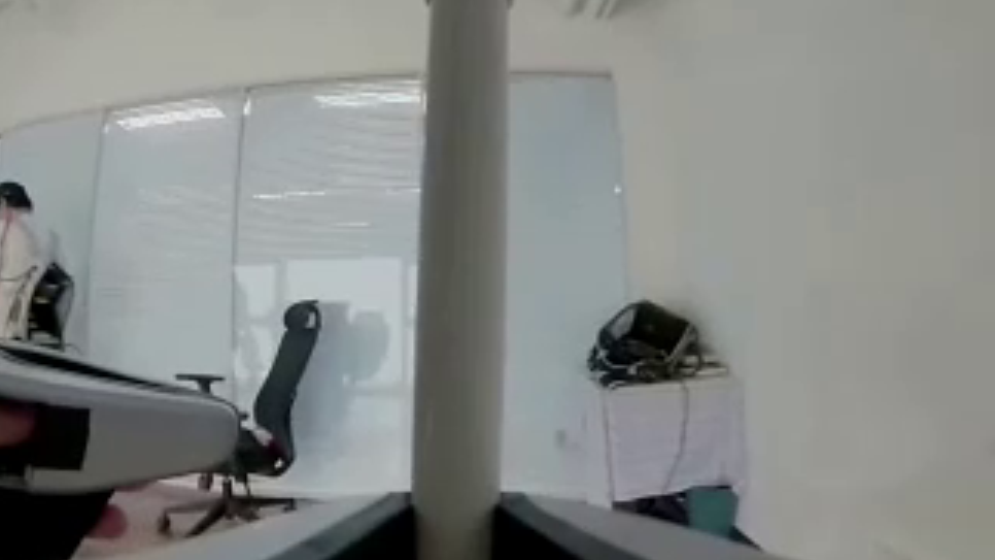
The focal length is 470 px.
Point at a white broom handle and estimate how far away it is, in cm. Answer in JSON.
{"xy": [461, 109], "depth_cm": 10.0}
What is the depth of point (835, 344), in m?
1.176
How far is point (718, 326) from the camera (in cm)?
193.1
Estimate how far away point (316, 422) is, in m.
2.385
